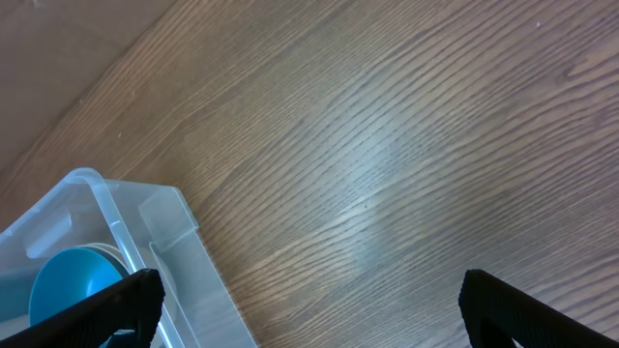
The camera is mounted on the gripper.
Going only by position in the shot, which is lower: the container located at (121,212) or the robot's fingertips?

the robot's fingertips

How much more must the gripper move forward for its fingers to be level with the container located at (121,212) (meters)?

0.192 meters

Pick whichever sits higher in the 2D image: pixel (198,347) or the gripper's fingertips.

the gripper's fingertips

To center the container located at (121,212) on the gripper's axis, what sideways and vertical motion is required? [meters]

left 0.185 meters, then down 0.093 meters

